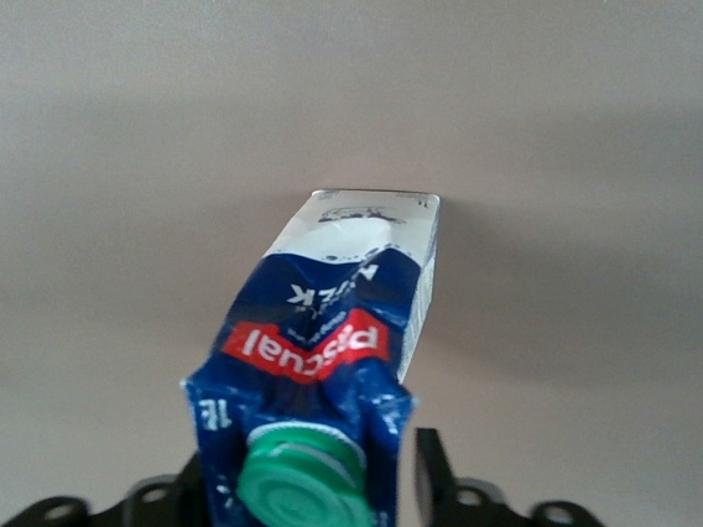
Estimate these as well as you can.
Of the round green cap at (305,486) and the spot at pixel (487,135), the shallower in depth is the round green cap at (305,486).
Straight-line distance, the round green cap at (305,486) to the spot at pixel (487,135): 21.1 centimeters.
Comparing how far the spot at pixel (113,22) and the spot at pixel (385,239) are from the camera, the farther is the spot at pixel (113,22).
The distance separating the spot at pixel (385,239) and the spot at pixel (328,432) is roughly 9.5 centimeters.
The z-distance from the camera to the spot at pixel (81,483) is 45.0 centimeters.
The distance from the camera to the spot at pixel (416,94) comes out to 25.9 centimeters.
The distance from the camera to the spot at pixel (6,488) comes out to 47.5 centimeters.
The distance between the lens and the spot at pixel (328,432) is 11.2 centimeters.
